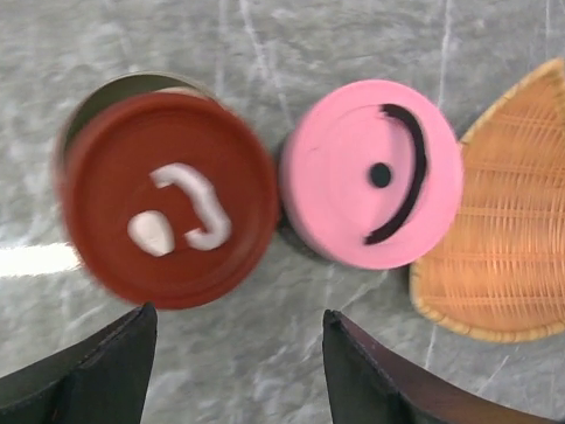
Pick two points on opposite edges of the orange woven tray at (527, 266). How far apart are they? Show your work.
Physical span ≈ 19.0 cm
Opposite edges: (471, 127), (536, 338)
Apparent span = √((536 − 471)² + (338 − 127)²) = 221 px
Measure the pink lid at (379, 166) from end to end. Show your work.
Physical span ≈ 12.3 cm
Opposite edges: (322, 253), (425, 98)
Apparent span = √((425 − 322)² + (253 − 98)²) = 186 px
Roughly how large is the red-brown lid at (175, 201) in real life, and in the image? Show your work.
Physical span ≈ 11.2 cm
Opposite edges: (62, 201), (277, 201)
Apparent span = 277 − 62 = 215 px
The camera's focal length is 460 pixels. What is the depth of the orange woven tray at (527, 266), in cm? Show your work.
Depth = focal length × physical span / apparent span = 460 × 19.0 / 221 = 39.5 cm
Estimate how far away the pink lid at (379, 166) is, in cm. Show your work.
Depth = focal length × physical span / apparent span = 460 × 12.3 / 186 = 30.4 cm
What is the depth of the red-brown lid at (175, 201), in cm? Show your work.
Depth = focal length × physical span / apparent span = 460 × 11.2 / 215 = 24.0 cm
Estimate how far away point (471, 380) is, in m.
0.403
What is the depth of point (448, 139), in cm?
30.4
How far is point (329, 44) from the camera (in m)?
0.372
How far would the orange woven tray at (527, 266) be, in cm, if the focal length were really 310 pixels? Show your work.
Depth = focal length × physical span / apparent span = 310 × 19.0 / 221 = 26.7 cm
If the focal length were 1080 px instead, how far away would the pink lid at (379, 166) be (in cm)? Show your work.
Depth = focal length × physical span / apparent span = 1080 × 12.3 / 186 = 71.4 cm
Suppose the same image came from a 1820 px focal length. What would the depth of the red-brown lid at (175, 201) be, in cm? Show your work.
Depth = focal length × physical span / apparent span = 1820 × 11.2 / 215 = 94.8 cm
